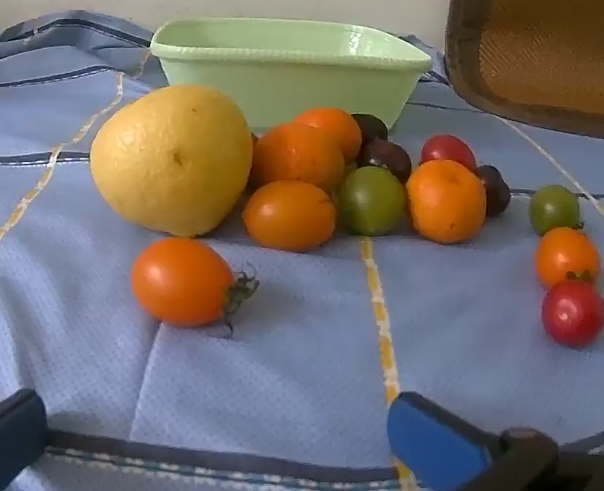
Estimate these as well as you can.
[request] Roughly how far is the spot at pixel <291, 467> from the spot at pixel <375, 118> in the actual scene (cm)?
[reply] Roughly 21.1 cm.
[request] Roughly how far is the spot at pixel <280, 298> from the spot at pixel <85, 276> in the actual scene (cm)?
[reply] Roughly 7.2 cm.
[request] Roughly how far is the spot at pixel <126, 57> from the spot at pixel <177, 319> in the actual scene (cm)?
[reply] Roughly 35.5 cm.
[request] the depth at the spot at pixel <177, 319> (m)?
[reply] Roughly 0.168 m.
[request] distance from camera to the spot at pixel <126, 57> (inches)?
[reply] Roughly 17.5 in.
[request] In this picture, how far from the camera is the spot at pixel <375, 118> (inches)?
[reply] Roughly 11.7 in.
